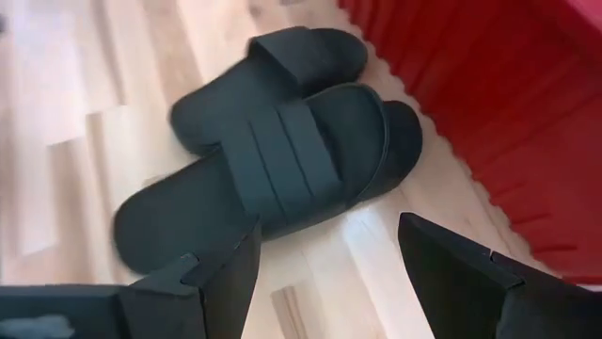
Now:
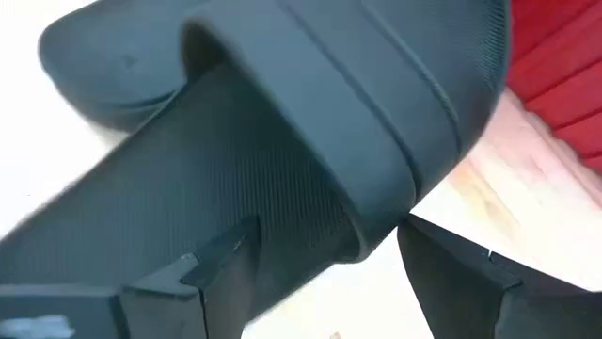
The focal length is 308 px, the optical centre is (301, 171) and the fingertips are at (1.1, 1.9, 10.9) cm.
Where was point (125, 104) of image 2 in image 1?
[201, 144]
